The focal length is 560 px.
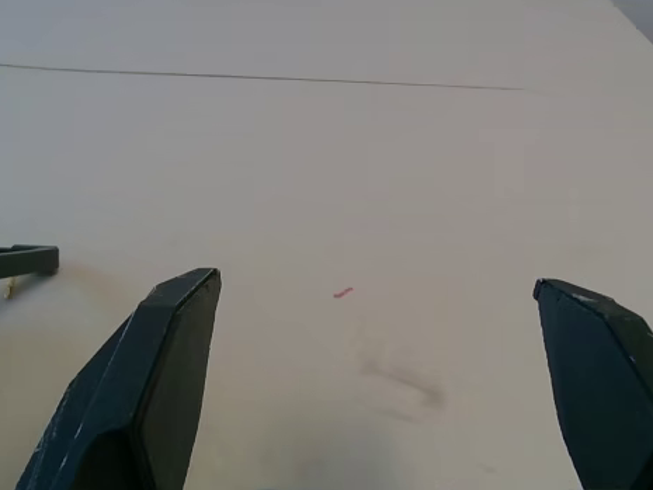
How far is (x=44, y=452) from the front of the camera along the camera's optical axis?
0.071 m

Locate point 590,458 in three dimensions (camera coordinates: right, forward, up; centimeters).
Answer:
(4.6, 9.4, -3.7)

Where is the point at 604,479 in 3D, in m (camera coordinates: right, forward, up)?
(0.046, 0.089, -0.039)

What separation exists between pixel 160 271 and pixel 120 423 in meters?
0.163

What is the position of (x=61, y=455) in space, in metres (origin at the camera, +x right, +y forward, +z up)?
(-0.034, 0.071, -0.027)

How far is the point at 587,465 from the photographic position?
0.094 metres

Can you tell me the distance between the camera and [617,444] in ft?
0.284

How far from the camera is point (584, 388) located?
0.321 feet

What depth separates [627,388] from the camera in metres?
0.085

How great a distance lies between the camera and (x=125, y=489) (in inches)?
3.15

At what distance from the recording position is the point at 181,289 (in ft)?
0.348

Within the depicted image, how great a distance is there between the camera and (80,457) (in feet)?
0.229

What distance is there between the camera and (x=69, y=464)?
6.9 centimetres
